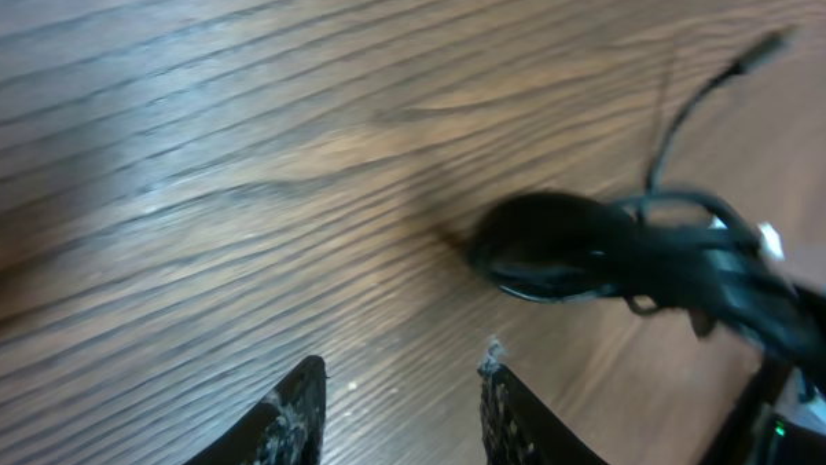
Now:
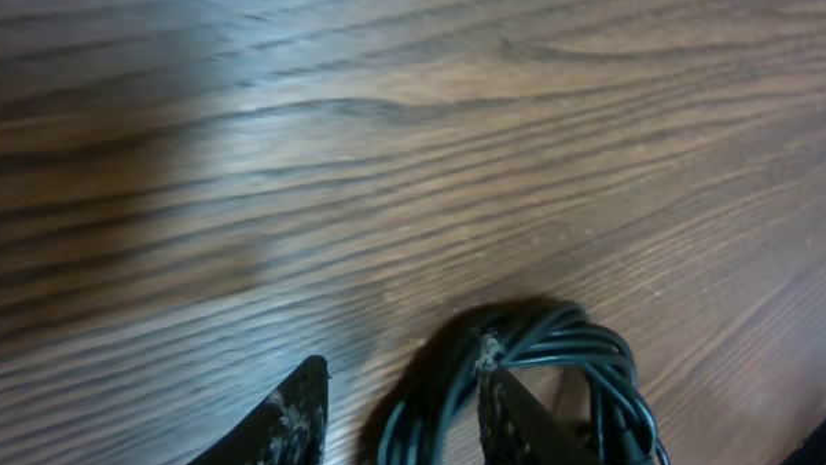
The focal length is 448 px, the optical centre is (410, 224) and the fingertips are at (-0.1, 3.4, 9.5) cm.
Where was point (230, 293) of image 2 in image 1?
[156, 377]
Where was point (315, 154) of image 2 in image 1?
[220, 238]
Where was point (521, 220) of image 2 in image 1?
[425, 258]
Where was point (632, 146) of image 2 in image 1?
[512, 176]
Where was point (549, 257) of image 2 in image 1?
[458, 285]
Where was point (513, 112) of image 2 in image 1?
[396, 167]
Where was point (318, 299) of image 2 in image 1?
[245, 365]
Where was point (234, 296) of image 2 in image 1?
[161, 379]
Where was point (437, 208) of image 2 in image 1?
[343, 262]
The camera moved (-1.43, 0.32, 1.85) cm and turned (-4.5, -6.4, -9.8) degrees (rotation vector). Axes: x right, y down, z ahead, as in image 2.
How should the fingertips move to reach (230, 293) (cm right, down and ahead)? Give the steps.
Match in image 1: (156, 377)
Lens distortion: small
Corrected for the turn = (156, 377) rotated by (4.5, 6.4, 9.8) degrees = (205, 294)
Disparity in x = 205 - 230 = -25 px
Pixels from centre = 205 - 410 = -205 px
Depth = (focal length * move right - pixels from centre * move ahead) / disparity = (448 * (-1.43) - (-205) * 1.85) / (-25) = (-640.64 - (-379.25)) / (-25) = -261.39 / (-25) = 10.5 cm
Right of the camera = (x - centre x) * depth / focal length = (230 - 410) * 10.5 / 448 = -4.2 cm
Down from the camera = (y - centre y) * depth / focal length = (293 - 224) * 10.5 / 448 = 1.6 cm
Offset = (right, down, depth) - fingertips = (-4.2, 1.6, 10.5) - (-0.1, 3.4, 9.5) = (-4.1, -1.8, 1.0) cm
Between the fingers? no
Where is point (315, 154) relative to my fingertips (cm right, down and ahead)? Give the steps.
Match in image 1: (220, 238)
Lens distortion: small
Corrected for the turn = (220, 238) rotated by (4.5, 6.4, 9.8) degrees = (279, 176)
Disparity in x = 279 - 315 = -36 px
Pixels from centre = 279 - 410 = -131 px
Depth = (focal length * move right - pixels from centre * move ahead) / disparity = (448 * (-1.43) - (-131) * 1.85) / (-36) = (-640.64 - (-242.35)) / (-36) = -398.29 / (-36) = 11.1 cm
Right of the camera = (x - centre x) * depth / focal length = (315 - 410) * 11.1 / 448 = -2.4 cm
Down from the camera = (y - centre y) * depth / focal length = (154 - 224) * 11.1 / 448 = -1.7 cm
Offset = (right, down, depth) - fingertips = (-2.4, -1.7, 11.1) - (-0.1, 3.4, 9.5) = (-2.3, -5.1, 1.6) cm
Between the fingers? no
